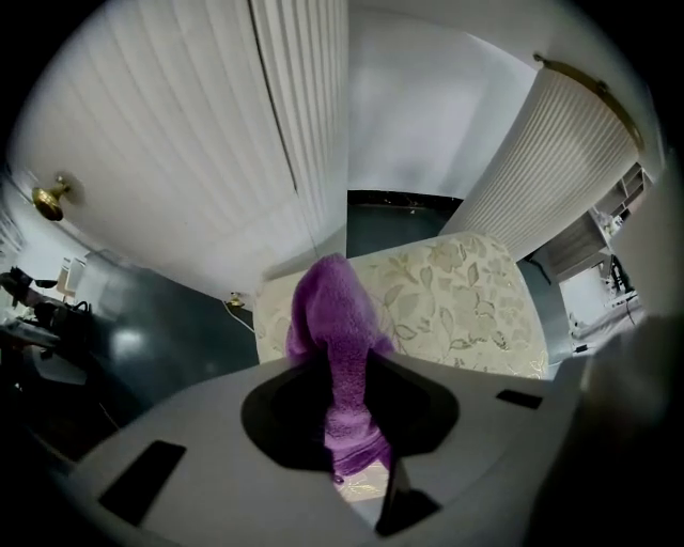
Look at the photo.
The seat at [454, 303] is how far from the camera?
About 14.4 cm.
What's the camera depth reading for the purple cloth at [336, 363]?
Close to 8.8 cm.
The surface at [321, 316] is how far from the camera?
I'd say 9.8 cm.
